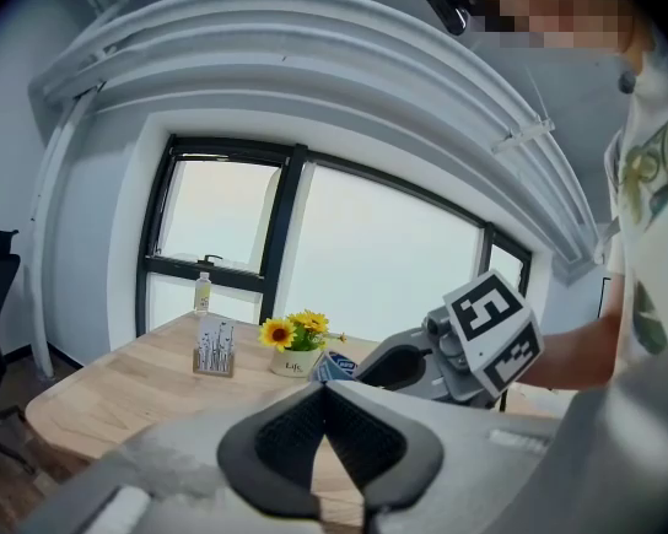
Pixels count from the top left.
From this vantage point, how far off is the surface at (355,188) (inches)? 46.6 inches.
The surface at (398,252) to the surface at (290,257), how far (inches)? 28.5 inches.
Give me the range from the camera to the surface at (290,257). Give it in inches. 43.8 inches.
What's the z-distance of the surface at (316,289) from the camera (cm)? 115.3 centimeters.
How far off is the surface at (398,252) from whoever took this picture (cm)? 125.4 centimeters.
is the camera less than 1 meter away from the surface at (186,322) Yes.
